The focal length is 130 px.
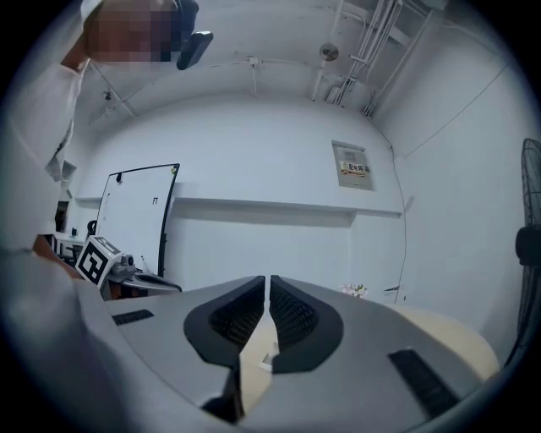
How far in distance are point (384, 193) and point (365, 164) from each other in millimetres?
374

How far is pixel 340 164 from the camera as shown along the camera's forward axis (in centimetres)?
115.3

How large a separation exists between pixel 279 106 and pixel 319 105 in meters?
0.58

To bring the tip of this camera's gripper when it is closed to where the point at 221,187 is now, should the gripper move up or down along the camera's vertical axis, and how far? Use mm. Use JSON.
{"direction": "up", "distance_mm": 266}

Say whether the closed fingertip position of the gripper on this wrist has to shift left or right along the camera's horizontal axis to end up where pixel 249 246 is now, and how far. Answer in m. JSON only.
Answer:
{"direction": "left", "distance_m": 0.174}

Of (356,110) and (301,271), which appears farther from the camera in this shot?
(356,110)

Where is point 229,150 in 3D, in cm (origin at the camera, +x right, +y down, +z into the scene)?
(-39.1, -58.2, 109.2)

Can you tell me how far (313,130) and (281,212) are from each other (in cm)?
96.9

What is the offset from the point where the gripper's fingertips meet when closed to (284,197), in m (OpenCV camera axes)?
(0.112, -0.178, 0.897)

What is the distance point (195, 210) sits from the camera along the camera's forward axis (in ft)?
3.57

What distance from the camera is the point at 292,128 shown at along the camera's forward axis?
119.3 cm

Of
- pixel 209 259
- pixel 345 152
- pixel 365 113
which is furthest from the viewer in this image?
pixel 365 113

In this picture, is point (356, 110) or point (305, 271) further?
point (356, 110)

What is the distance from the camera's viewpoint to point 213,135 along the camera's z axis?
3.718 ft

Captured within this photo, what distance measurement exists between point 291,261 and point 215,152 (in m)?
1.21

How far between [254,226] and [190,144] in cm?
108.2

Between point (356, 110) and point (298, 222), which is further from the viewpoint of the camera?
point (356, 110)

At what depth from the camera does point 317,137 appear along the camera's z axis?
3.892 feet

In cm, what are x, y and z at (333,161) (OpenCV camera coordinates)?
(60.5, -49.8, 112.0)

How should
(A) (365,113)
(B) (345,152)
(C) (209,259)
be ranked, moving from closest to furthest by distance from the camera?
(C) (209,259) < (B) (345,152) < (A) (365,113)

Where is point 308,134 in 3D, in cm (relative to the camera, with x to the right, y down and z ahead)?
(39.7, -83.4, 118.9)

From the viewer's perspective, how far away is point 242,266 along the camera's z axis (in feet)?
3.29

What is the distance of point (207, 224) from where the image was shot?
3.500ft

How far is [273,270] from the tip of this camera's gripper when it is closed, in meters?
1.00

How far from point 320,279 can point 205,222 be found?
1.14m

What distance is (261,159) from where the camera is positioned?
108.1cm

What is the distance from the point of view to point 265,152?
43.37 inches
